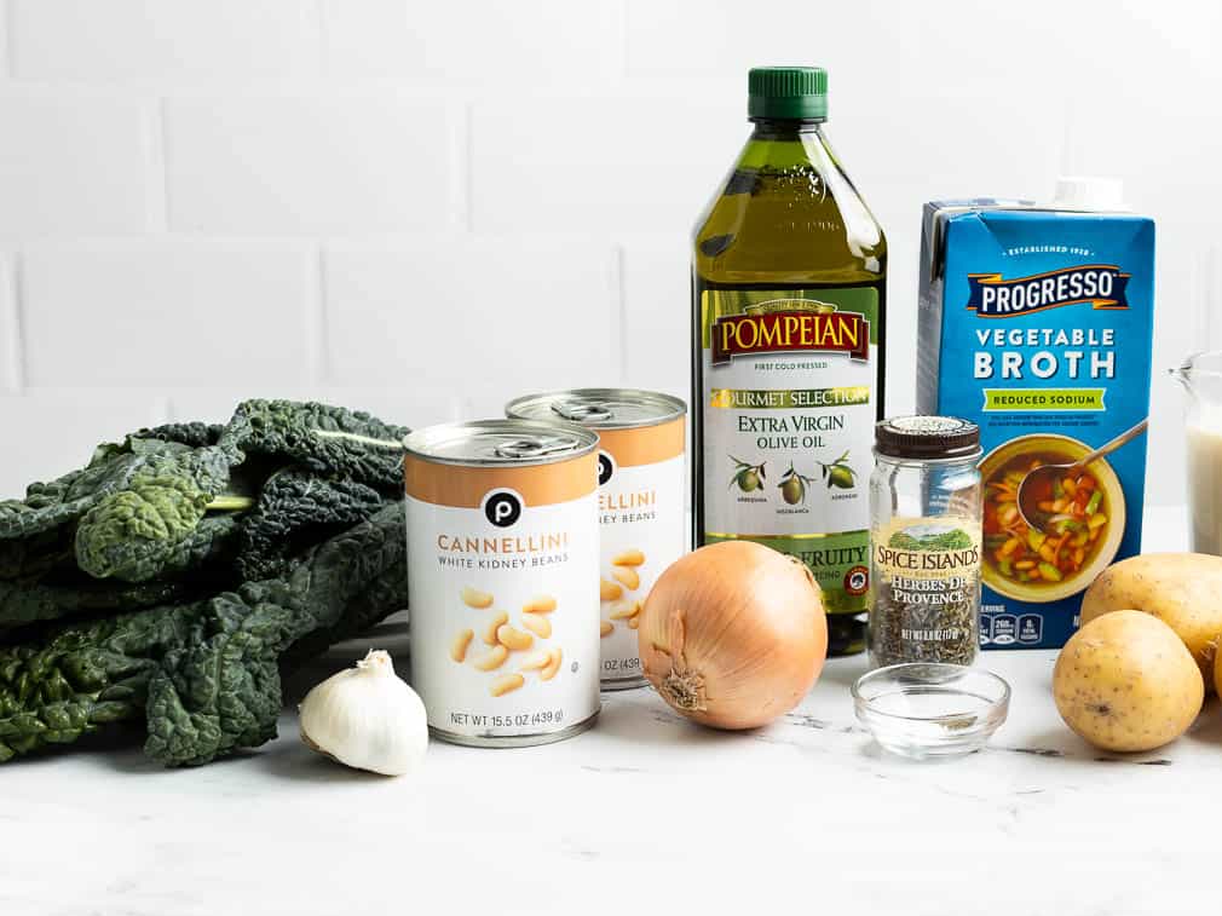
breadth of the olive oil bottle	0.082 metres
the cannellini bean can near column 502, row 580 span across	0.072 metres
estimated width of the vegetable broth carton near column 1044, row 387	0.101 metres
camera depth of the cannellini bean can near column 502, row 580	0.986 metres
